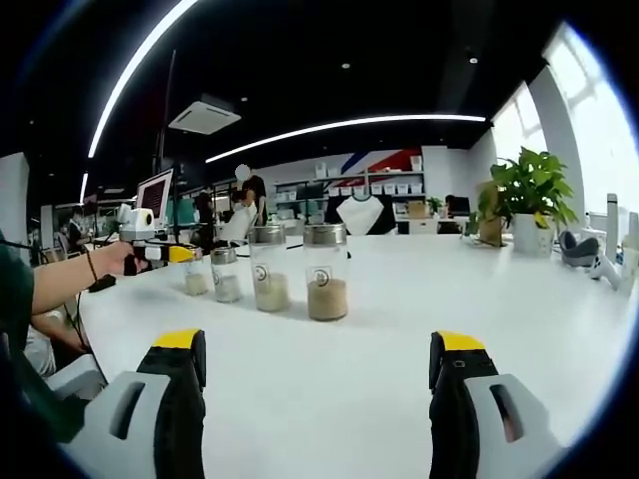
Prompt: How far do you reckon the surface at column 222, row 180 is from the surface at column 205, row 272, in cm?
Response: They're about 504 cm apart.

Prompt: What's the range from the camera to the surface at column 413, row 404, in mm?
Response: Approximately 109 mm.

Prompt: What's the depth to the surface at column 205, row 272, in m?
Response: Approximately 0.51 m.

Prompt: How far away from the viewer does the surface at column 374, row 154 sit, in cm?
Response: Its depth is about 468 cm.

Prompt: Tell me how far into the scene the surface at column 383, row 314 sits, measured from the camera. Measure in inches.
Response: About 10 in from the camera.

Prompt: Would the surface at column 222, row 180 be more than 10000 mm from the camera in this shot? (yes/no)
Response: No.

